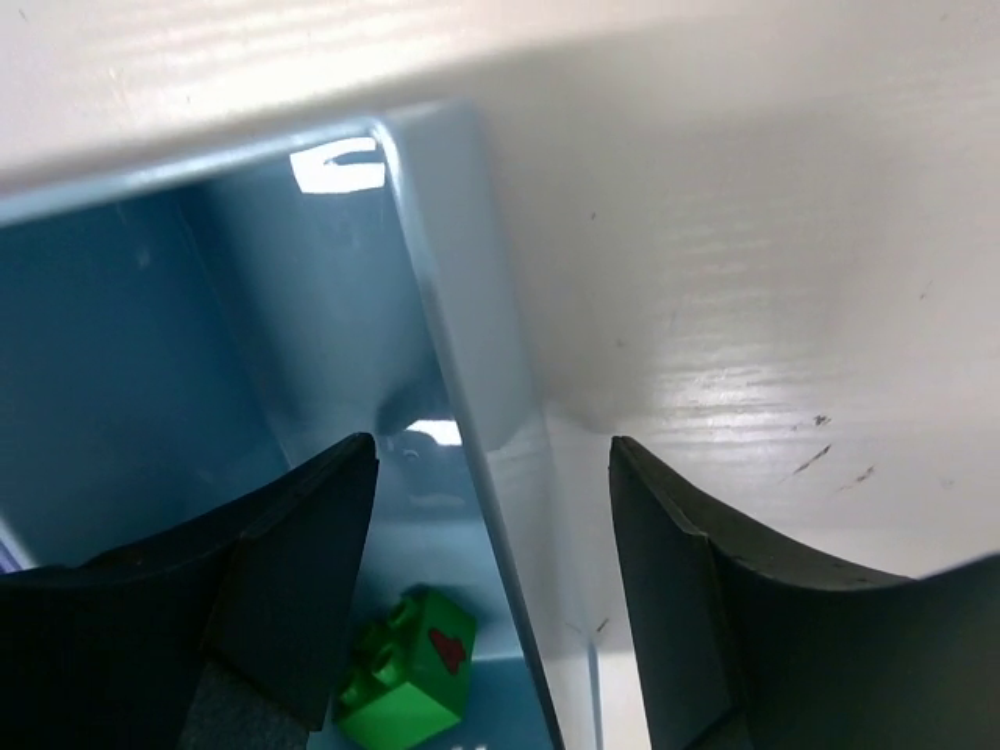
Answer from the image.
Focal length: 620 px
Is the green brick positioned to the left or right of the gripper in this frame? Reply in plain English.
The lateral correction needed for the green brick is to the left.

